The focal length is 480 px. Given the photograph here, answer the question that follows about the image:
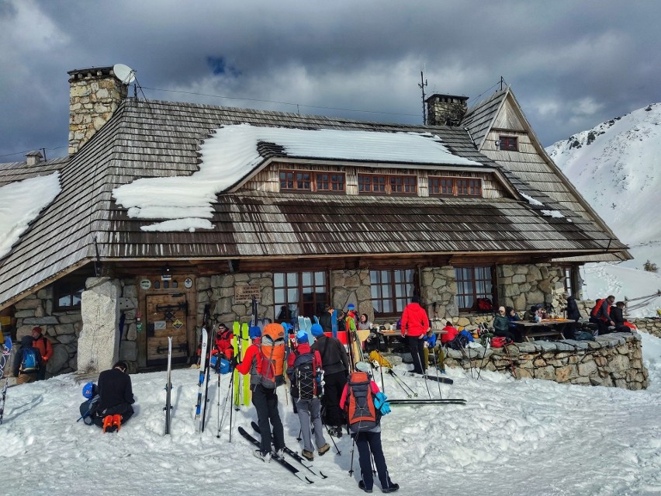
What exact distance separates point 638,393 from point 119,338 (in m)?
11.6

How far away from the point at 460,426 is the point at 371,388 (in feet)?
7.92

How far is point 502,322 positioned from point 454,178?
5.17 metres

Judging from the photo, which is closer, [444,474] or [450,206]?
[444,474]

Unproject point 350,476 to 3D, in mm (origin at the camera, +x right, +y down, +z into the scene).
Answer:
(242, 2796, 5879)

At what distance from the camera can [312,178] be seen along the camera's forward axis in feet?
44.2

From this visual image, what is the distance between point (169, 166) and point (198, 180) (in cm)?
112

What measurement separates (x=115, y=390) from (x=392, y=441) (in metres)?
4.01

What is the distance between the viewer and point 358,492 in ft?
17.9

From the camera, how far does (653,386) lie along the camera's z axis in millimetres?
13039

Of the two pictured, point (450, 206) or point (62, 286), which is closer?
point (62, 286)

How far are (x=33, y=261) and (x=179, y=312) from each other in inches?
128

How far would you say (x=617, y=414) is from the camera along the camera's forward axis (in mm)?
9031

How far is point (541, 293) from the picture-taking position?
1404cm

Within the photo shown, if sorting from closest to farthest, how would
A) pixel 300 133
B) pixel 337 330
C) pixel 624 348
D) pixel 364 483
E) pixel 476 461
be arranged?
1. pixel 364 483
2. pixel 476 461
3. pixel 337 330
4. pixel 624 348
5. pixel 300 133

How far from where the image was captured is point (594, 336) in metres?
12.5

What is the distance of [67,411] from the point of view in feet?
24.2

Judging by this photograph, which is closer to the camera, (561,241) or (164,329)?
(164,329)

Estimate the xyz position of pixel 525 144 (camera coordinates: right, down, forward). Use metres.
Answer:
(7.70, -4.07, 19.00)

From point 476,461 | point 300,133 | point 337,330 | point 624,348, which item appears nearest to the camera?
point 476,461

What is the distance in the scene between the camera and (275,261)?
37.9 ft

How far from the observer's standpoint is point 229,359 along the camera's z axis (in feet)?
30.0

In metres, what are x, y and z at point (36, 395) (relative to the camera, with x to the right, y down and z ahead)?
(-4.97, 2.49, 8.14)
